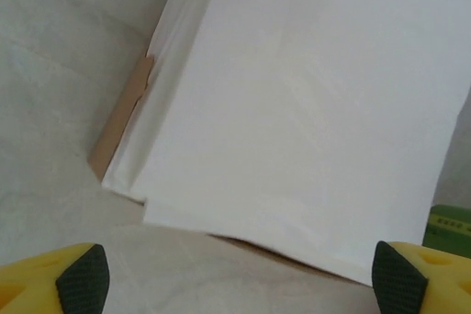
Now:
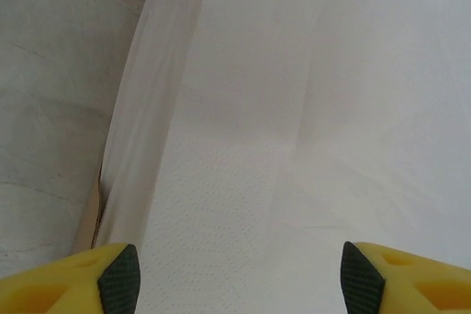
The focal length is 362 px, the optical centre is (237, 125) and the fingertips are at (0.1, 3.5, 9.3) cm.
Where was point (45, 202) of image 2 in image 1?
[92, 88]
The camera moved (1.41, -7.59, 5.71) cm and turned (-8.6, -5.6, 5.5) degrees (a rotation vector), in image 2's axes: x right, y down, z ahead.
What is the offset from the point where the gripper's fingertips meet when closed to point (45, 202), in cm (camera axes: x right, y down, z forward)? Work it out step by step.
Same point in image 1: (92, 88)
Lens distortion: small
Corrected for the turn = (92, 88) rotated by (8.6, 5.6, -5.5) degrees = (123, 47)
Shift in y = 47 - 202 = -155 px
Pixels from centre = 47 - 125 = -78 px
Depth = (focal length * move down - pixels from centre * move ahead) / shift = (362 * (-7.59) - (-78) * 5.71) / (-155) = (-2747.58 - (-445.38)) / (-155) = -2302.2 / (-155) = 14.9 cm
Right of the camera = (x - centre x) * depth / focal length = (45 - 237) * 14.9 / 362 = -7.9 cm
Down from the camera = (y - centre y) * depth / focal length = (202 - 125) * 14.9 / 362 = 3.2 cm
From the fingertips = (right, down, depth) - fingertips = (-7.9, 3.2, 14.9) - (0.1, 3.5, 9.3) = (-8.0, -0.3, 5.6) cm
Between the fingers? no
